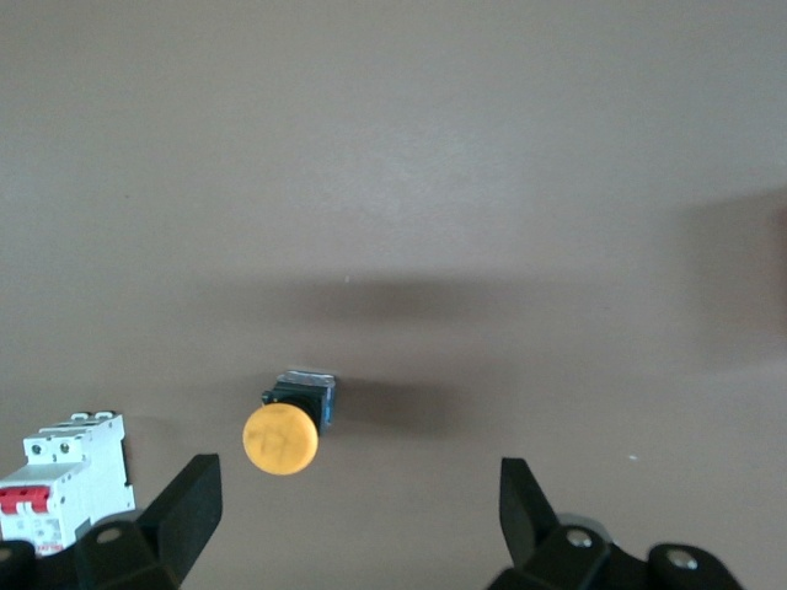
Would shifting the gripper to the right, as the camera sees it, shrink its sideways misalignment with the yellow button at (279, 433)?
no
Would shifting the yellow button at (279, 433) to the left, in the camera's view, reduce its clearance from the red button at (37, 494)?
yes
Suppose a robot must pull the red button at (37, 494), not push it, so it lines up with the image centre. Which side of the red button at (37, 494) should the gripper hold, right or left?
right
